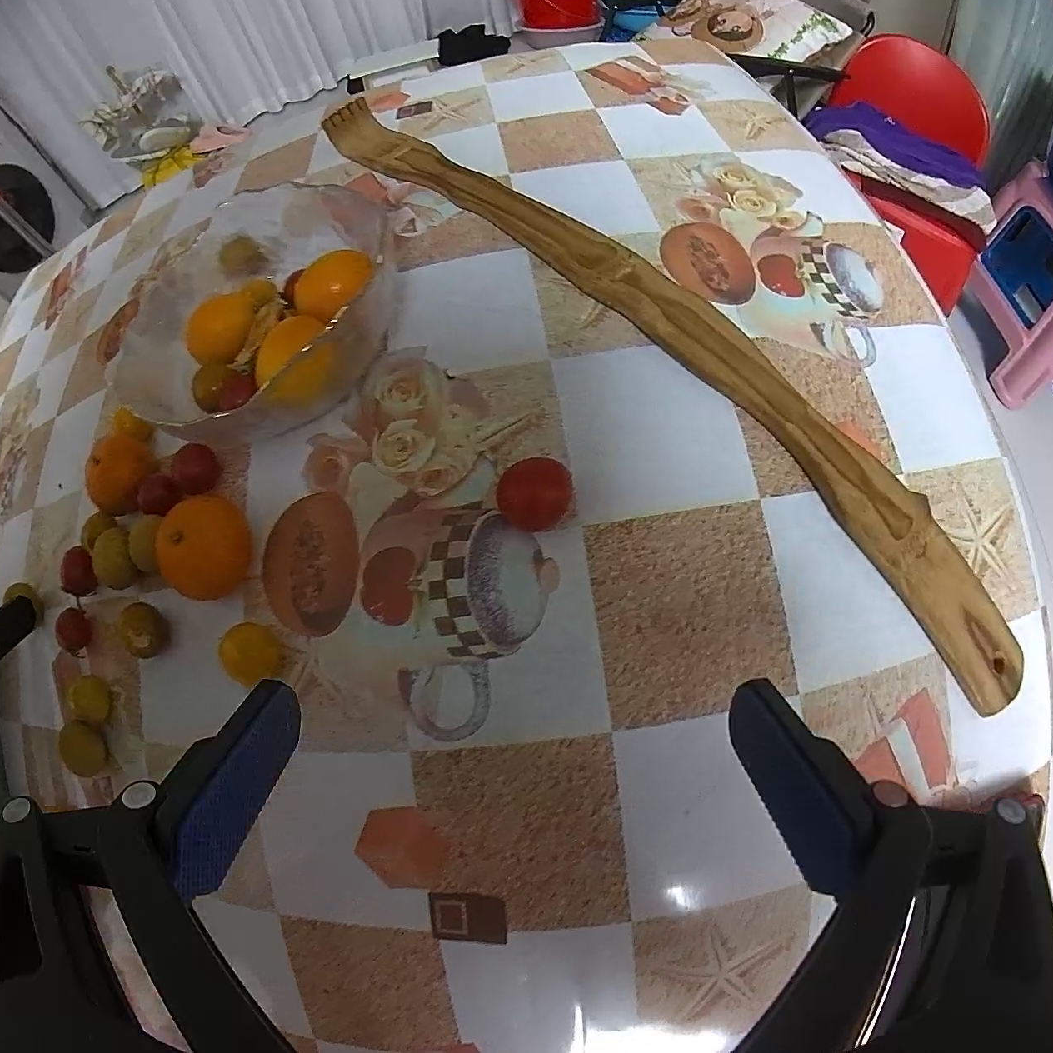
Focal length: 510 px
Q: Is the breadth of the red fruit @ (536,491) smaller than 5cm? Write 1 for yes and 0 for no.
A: 1
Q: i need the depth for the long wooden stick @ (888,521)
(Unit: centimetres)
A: Roughly 13.8cm from the viewpoint.
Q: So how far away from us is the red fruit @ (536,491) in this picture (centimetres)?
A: The red fruit @ (536,491) sits about 15.3cm away.
